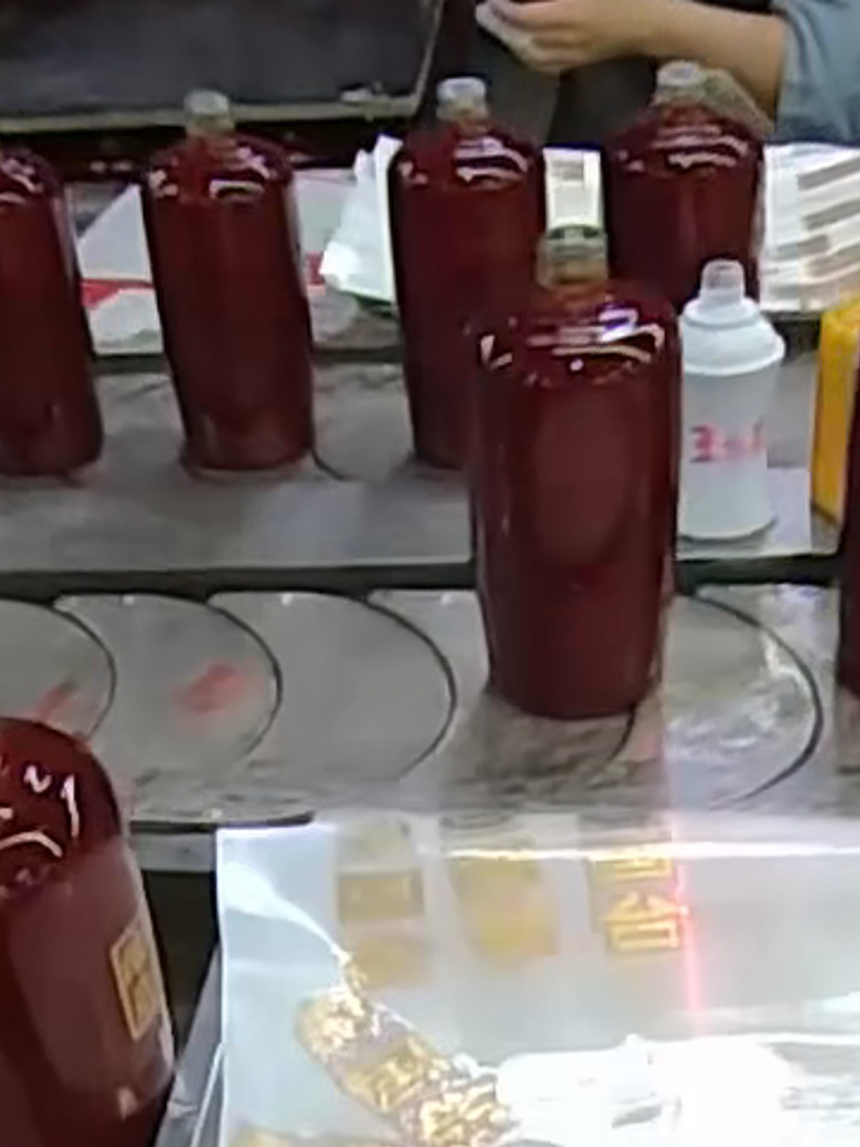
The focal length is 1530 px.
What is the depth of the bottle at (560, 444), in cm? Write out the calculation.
Edges: (581, 226), (563, 723)
Real size ≈ 19.6 cm
Apparent size = √((581 - 563)² + (723 - 226)²) = 497 px
Depth = focal length × real size / apparent size = 1530 × 19.6 / 497 = 60.3 cm
